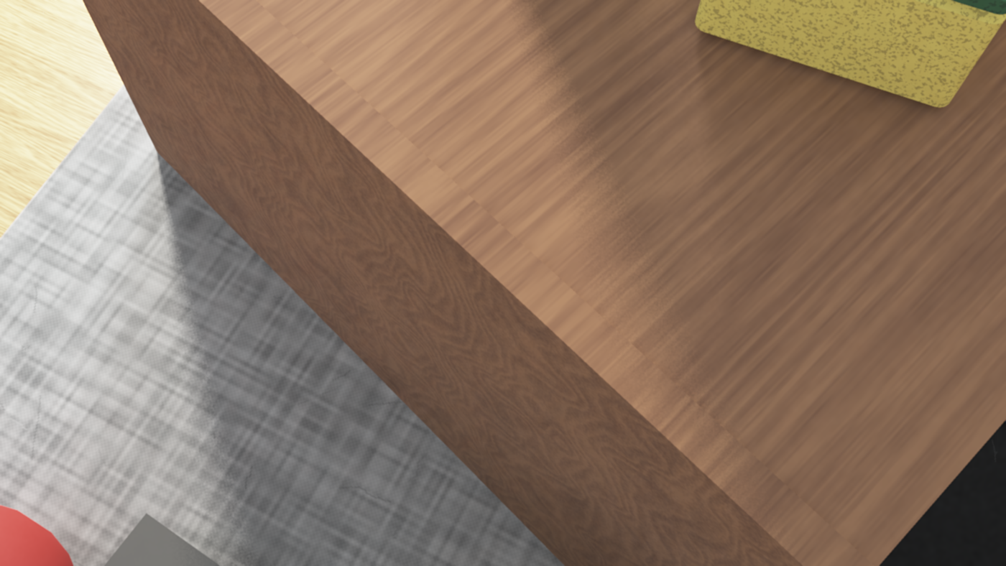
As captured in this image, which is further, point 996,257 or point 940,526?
point 940,526

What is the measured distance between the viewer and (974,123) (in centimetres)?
25.6

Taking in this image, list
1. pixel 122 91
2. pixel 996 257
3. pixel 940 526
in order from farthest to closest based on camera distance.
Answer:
pixel 122 91 > pixel 940 526 > pixel 996 257

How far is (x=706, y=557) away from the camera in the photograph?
0.838ft

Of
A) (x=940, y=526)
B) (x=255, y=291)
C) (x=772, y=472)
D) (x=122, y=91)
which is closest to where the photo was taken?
(x=772, y=472)

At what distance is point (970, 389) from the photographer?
0.229 meters

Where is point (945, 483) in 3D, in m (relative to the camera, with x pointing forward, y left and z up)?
(0.221, -0.086, -0.039)

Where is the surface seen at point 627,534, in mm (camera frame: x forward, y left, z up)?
(294, -32, -65)

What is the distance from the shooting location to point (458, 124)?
0.831 feet

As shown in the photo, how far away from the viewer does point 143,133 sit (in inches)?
17.79

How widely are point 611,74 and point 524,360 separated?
69mm

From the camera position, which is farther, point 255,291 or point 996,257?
point 255,291

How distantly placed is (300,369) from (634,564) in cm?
15.7

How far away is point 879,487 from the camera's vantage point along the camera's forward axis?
0.220 metres

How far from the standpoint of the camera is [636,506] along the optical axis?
0.888 ft

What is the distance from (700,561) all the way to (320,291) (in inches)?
6.97

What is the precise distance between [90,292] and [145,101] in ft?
0.253

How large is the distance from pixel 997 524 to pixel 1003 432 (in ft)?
0.109

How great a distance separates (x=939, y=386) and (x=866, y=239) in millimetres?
35

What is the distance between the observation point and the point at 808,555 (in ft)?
0.702

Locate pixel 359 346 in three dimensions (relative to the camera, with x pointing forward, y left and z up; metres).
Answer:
(0.399, 0.051, -0.022)

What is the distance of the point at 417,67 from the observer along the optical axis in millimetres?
260
